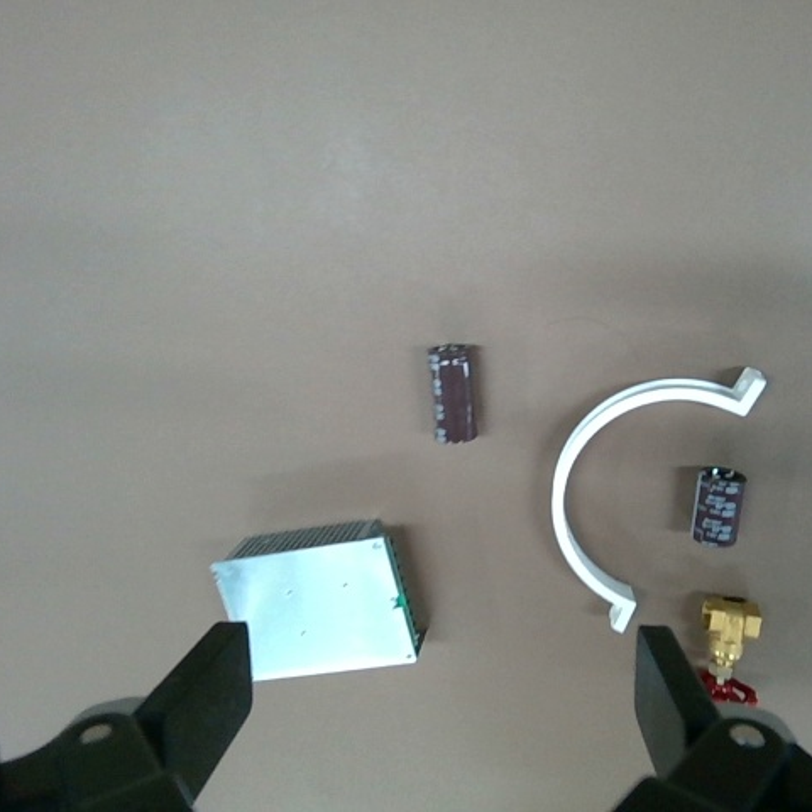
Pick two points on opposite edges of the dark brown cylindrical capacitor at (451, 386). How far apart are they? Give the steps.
Actual size ≈ 6.4 cm
Endpoints: (450, 344), (454, 442)
Size in pixels = √((454 − 450)² + (442 − 344)²) = 98 px
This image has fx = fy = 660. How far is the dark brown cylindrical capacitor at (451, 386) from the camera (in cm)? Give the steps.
Distance = focal length × actual size ÷ size in pixels = 660 × 6.4 ÷ 98 = 43.1 cm
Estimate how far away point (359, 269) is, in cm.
43.6
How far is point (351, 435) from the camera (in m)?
0.47
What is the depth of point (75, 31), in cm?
41.5
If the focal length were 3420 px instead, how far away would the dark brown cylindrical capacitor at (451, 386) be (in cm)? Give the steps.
Distance = focal length × actual size ÷ size in pixels = 3420 × 6.4 ÷ 98 = 223.3 cm
